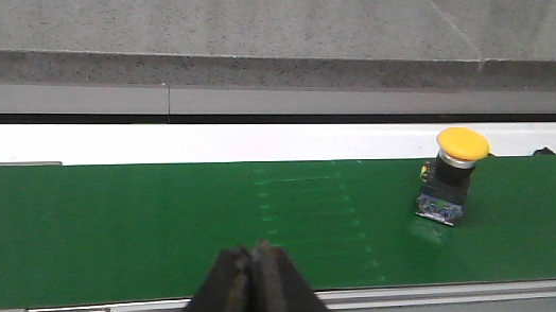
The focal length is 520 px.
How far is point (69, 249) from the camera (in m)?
0.383
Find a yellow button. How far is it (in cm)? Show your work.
Location: (462, 143)
Edges: (439, 144), (488, 144)
Size in the image = 488 - 439 = 49 px
Physical size: about 3.8 cm
Depth = focal length * physical size / size in the image = 520 * 3.8 / 49 = 40.3 cm
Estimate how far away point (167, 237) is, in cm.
39.9
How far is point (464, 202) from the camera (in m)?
0.417
